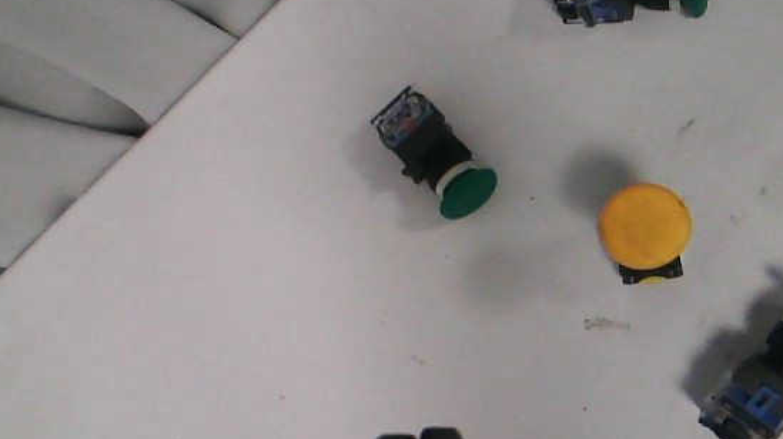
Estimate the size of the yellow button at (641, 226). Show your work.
Physical span ~ 3.9 cm
Opposite edges: (598, 226), (691, 226)
Span in pixels = 691 - 598 = 93 px
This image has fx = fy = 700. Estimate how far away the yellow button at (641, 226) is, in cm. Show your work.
Distance = focal length * physical span / span in pixels = 700 * 3.9 / 93 = 29.4 cm
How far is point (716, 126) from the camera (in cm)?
37.6
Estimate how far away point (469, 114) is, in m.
0.424
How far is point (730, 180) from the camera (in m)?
0.370
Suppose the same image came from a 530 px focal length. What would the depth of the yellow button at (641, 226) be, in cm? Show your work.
Distance = focal length * physical span / span in pixels = 530 * 3.9 / 93 = 22.2 cm
